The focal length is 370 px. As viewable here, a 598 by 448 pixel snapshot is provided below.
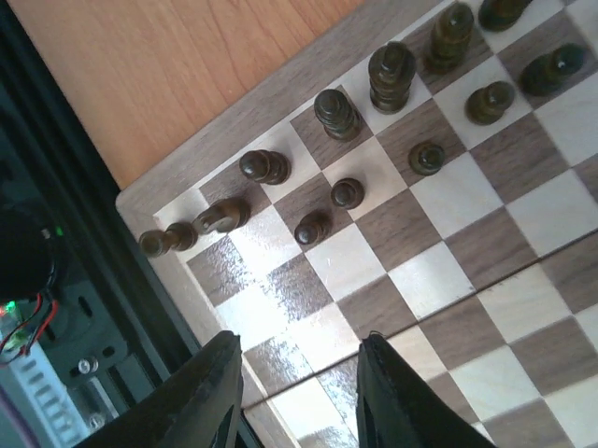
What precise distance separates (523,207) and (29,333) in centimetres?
32.3

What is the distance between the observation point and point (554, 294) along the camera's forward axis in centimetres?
16.4

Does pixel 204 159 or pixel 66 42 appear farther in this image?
pixel 66 42

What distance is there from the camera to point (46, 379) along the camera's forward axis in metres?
0.28

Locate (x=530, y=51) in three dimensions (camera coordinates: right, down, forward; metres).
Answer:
(0.099, -0.074, 0.156)

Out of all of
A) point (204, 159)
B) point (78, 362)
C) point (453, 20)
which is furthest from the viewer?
point (78, 362)

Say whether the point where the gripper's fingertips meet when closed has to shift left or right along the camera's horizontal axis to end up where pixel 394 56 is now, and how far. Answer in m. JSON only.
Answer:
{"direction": "right", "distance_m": 0.030}

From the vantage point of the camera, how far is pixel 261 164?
0.15 metres

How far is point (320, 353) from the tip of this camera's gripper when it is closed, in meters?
0.10

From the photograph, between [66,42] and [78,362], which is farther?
[78,362]

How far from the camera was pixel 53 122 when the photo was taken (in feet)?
0.89

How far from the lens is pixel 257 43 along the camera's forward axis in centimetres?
20.7

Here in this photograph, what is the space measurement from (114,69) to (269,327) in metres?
0.19

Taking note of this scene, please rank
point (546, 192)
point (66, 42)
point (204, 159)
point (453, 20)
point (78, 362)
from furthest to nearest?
point (78, 362) → point (66, 42) → point (204, 159) → point (546, 192) → point (453, 20)

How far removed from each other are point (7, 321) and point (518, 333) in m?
0.33

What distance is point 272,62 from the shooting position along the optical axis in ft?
0.68

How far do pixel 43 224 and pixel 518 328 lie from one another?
292 millimetres

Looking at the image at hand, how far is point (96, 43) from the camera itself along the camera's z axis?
230mm

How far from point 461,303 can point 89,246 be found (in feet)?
0.79

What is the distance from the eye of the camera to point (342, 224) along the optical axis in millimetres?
182

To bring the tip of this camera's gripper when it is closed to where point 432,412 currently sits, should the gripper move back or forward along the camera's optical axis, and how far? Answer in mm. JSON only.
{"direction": "back", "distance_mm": 39}

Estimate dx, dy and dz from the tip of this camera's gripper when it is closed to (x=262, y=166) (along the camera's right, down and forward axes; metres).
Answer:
(-0.016, -0.057, 0.054)

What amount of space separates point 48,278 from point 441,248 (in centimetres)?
25.0

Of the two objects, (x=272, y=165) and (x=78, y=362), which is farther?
(x=78, y=362)

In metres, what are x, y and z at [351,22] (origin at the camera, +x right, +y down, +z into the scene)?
(0.025, -0.095, 0.171)

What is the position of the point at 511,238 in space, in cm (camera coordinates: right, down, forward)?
(9.6, 0.7, 16.5)

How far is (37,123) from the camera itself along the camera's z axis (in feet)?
0.88
